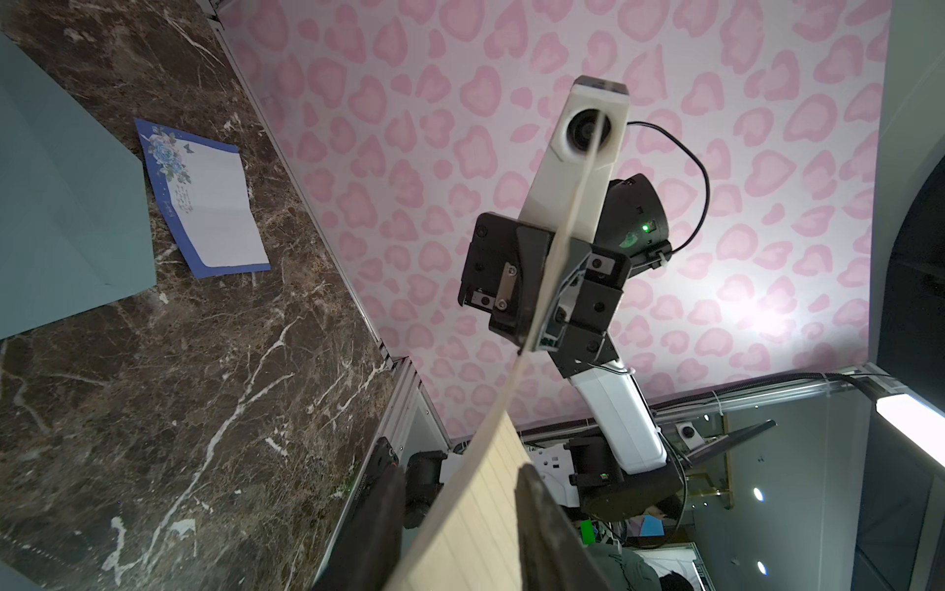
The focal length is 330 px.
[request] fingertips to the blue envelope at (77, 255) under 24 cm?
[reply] no
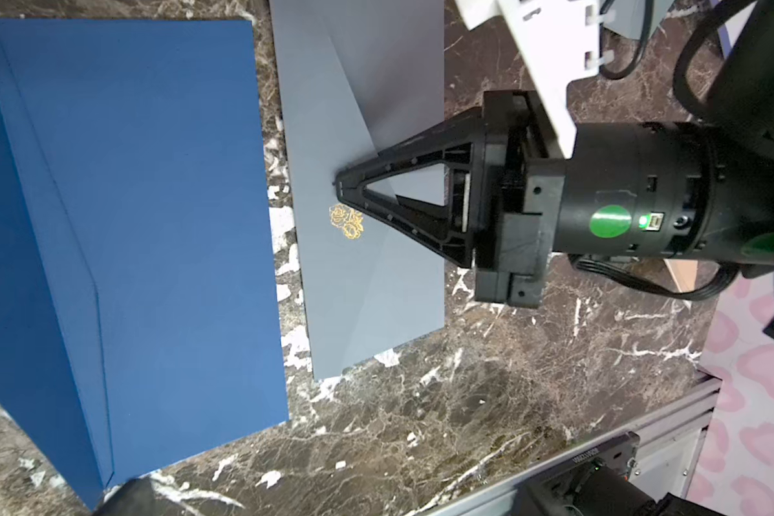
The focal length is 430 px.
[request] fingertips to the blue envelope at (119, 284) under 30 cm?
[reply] yes
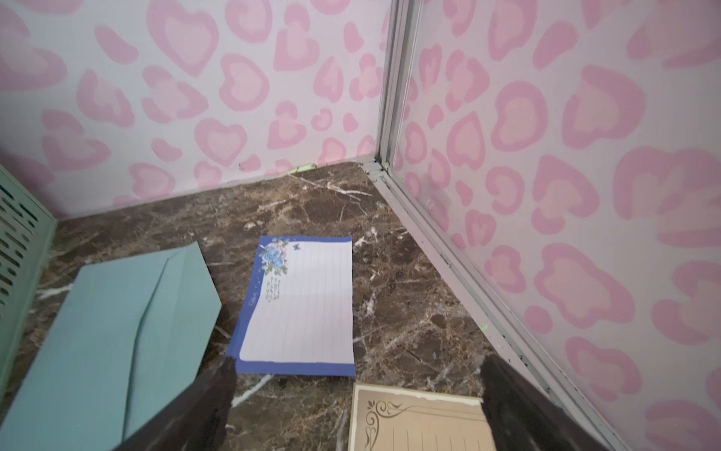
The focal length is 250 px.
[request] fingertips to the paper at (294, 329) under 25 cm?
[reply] yes
